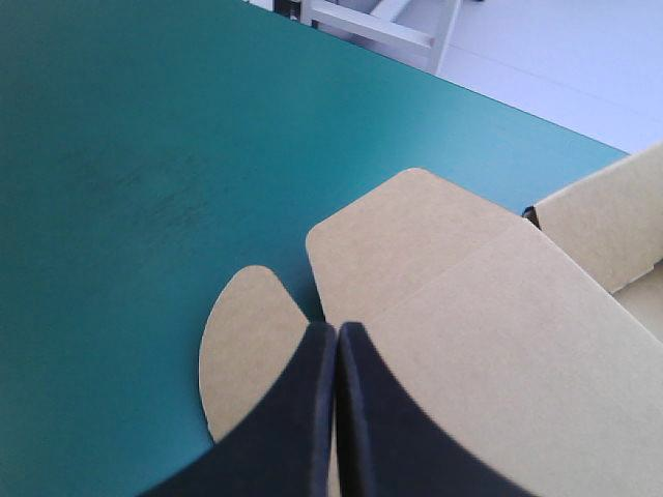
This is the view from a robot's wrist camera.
> whether the surface at (38, 268) is farther from the viewer than the surface at (349, 442)
Yes or no?
Yes
> How far back from the lens is the surface at (305, 296)? A rough figure will do. Write numbers in words.
Forty-four centimetres
> What's the z-distance of the surface at (289, 203) from the camera? A rough figure will do. Write numbers in words.
Fifty-one centimetres
> Give an estimate of the distance between the surface at (305, 296) and the surface at (243, 117). A rough figure will do. Write numbers in words.
Twenty-five centimetres
> Give me the depth of the surface at (243, 117). A rough figure will do. Write numbers in words.
Fifty-nine centimetres
